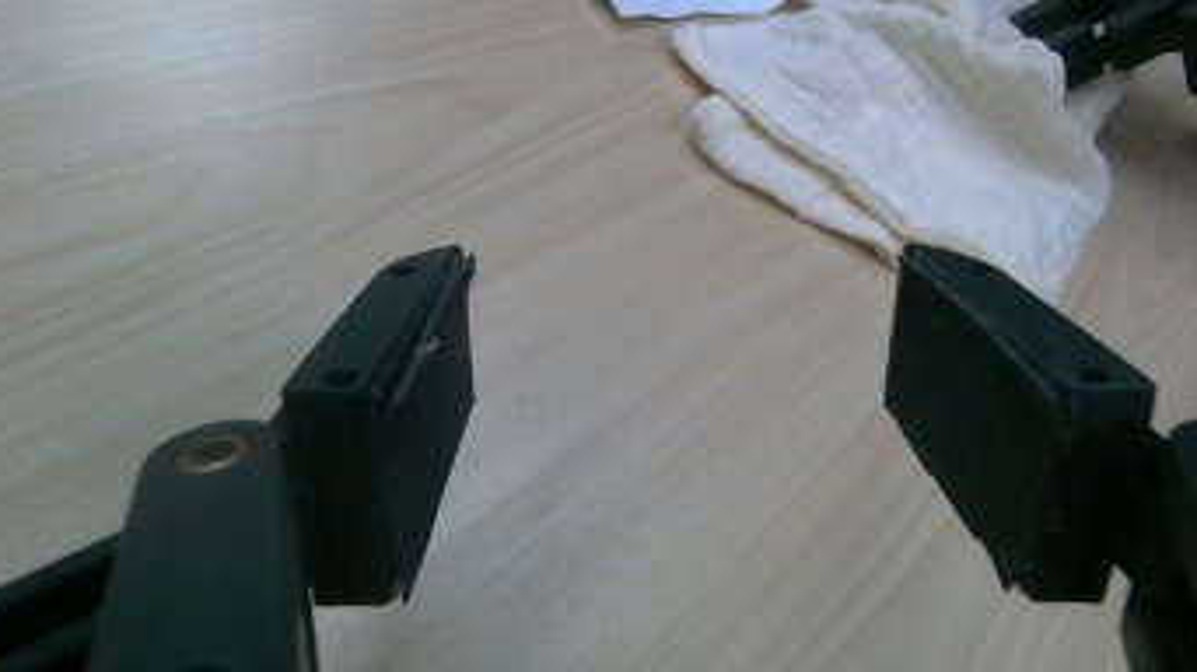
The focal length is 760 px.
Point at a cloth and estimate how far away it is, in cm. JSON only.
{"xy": [894, 117], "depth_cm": 27.9}
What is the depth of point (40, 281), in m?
0.153
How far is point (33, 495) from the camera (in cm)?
12.9
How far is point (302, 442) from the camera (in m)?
0.070
